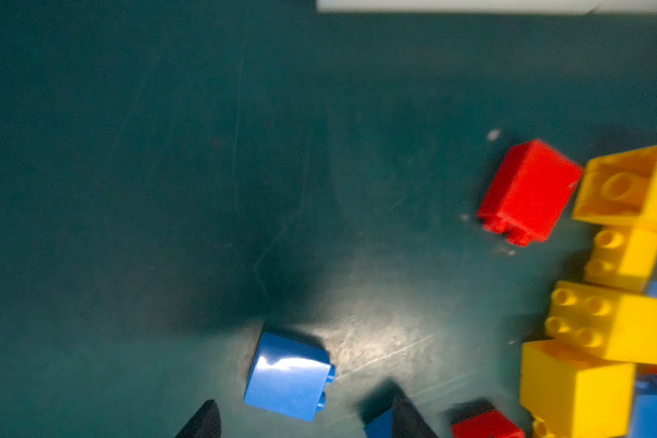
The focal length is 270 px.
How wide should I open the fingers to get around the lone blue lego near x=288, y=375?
3.9 cm
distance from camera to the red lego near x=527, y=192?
13.5 cm
